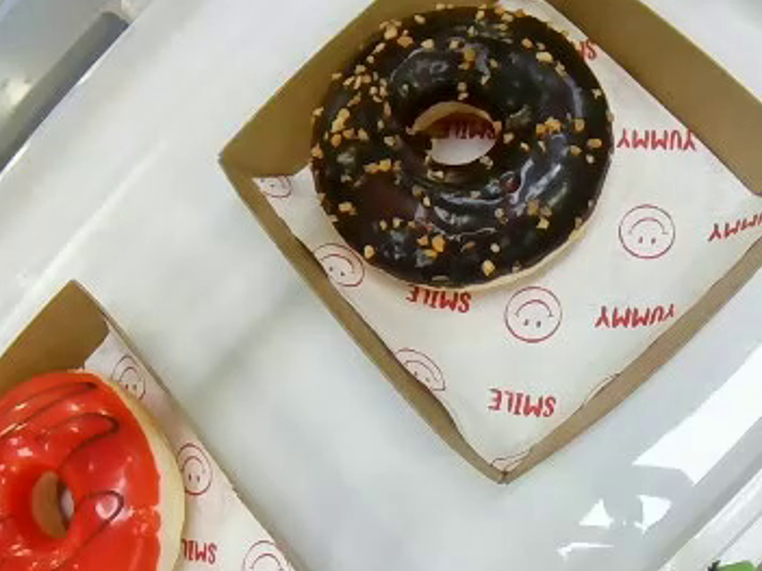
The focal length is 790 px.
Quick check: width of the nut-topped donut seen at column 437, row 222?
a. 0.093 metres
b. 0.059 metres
a.

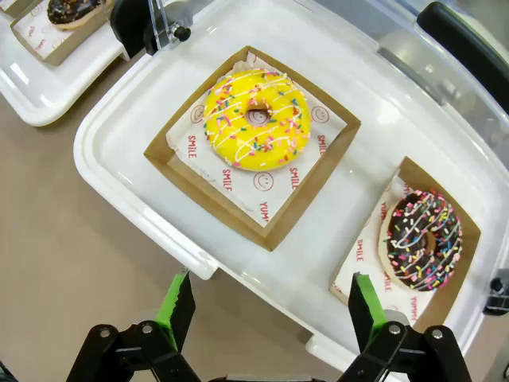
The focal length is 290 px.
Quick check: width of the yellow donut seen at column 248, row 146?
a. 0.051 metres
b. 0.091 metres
b.

